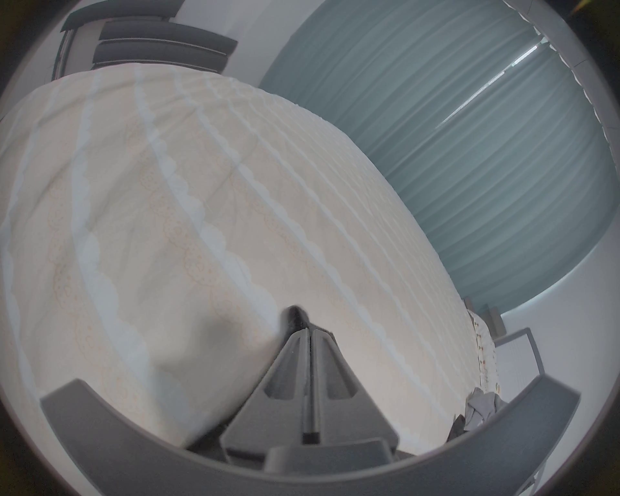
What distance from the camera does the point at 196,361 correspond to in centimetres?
6.6

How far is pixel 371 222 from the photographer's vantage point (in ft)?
1.03

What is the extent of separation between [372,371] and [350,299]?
7.5 centimetres

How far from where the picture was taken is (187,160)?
0.12m

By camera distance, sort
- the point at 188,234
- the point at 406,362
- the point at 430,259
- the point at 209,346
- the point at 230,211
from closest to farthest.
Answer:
1. the point at 209,346
2. the point at 188,234
3. the point at 230,211
4. the point at 406,362
5. the point at 430,259

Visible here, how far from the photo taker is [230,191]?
13.6 cm

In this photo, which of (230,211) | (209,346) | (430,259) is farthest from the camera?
(430,259)

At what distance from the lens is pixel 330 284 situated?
0.16 metres

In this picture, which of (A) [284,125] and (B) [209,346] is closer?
(B) [209,346]

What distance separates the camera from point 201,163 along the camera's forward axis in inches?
5.07

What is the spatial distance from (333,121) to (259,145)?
4.526 ft

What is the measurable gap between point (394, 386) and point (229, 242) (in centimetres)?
21.6

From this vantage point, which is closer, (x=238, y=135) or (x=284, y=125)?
(x=238, y=135)

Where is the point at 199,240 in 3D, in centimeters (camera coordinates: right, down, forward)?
(-7.3, -0.5, 9.9)

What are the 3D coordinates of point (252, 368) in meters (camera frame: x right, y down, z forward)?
(-0.033, 0.070, 0.081)

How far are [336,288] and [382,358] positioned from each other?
3.67 inches

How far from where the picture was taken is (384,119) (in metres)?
1.00

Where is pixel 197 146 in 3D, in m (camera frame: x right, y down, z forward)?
(-0.113, -0.102, 0.134)

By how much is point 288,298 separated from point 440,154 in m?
1.40

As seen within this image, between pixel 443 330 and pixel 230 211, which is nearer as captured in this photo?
pixel 230 211

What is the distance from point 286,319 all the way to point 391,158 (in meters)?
1.38

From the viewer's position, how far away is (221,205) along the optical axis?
123 mm

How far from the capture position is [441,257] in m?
1.15
